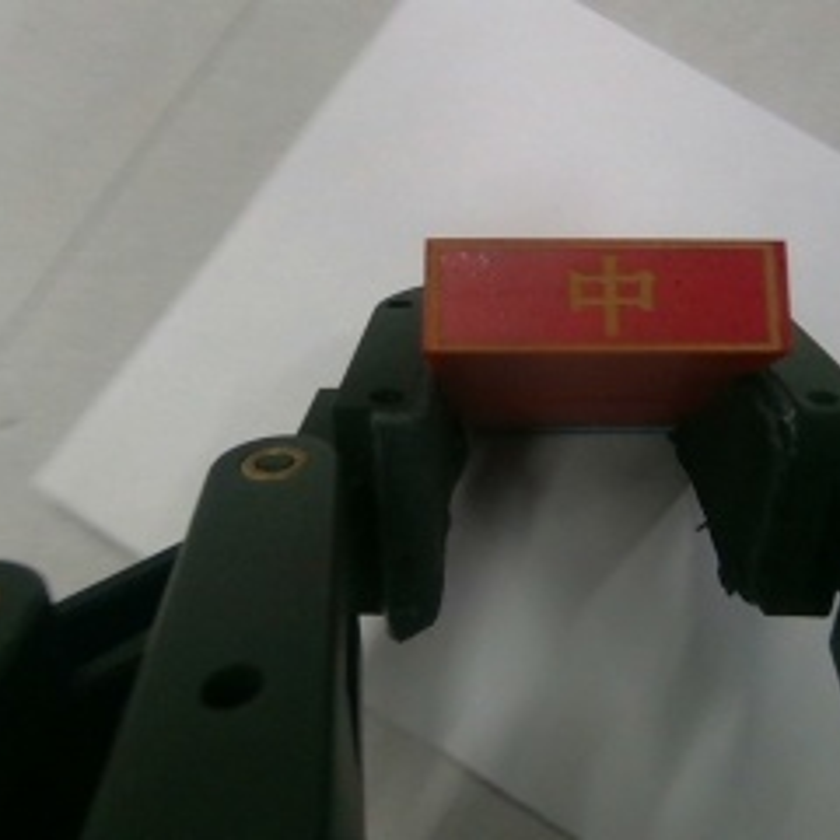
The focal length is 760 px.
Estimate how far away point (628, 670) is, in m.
0.105
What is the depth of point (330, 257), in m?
0.114
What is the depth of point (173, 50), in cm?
12.0
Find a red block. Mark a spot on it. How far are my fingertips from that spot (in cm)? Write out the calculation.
Where the fingertips would meet: at (551, 387), depth ≈ 10.8 cm
Red block: at (586, 330), depth ≈ 7.4 cm
Forward = object depth - fingertip depth = 7.4 - 10.8 = -3.4 cm
Right of the fingertips ≈ 0.2 cm
Down from the fingertips ≈ -0.4 cm
Distance = sqrt(forward^2 + right^2 + down^2) = sqrt((-3.4)^2 + 0.2^2 + (-0.4)^2) = 3.4 cm
